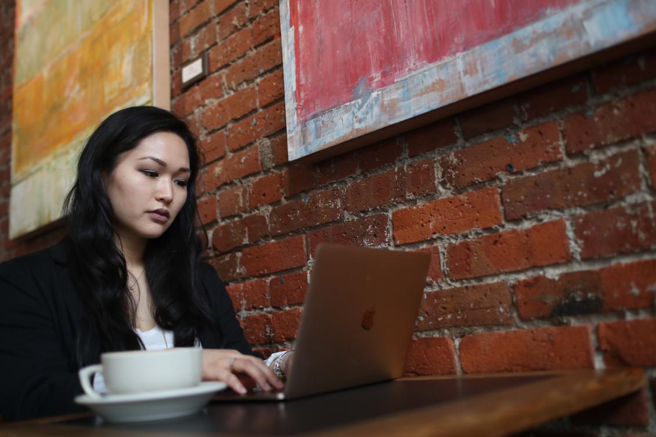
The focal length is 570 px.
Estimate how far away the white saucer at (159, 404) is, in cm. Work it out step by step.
Endpoints: (77, 403), (226, 387)
Actual size ≈ 19.2 cm
Apparent size = √((226 − 77)² + (403 − 387)²) = 150 px
Distance from the camera = focal length × actual size ÷ apparent size = 570 × 19.2 ÷ 150 = 73.0 cm
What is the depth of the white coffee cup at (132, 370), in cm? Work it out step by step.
Endpoints: (79, 378), (201, 364)
Actual size ≈ 16.1 cm
Apparent size = √((201 − 79)² + (378 − 364)²) = 123 px
Distance from the camera = focal length × actual size ÷ apparent size = 570 × 16.1 ÷ 123 = 74.6 cm
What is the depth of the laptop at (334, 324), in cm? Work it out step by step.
Endpoints: (218, 397), (429, 254)
Actual size ≈ 43.6 cm
Apparent size = √((429 − 218)² + (397 − 254)²) = 255 px
Distance from the camera = focal length × actual size ÷ apparent size = 570 × 43.6 ÷ 255 = 97.5 cm
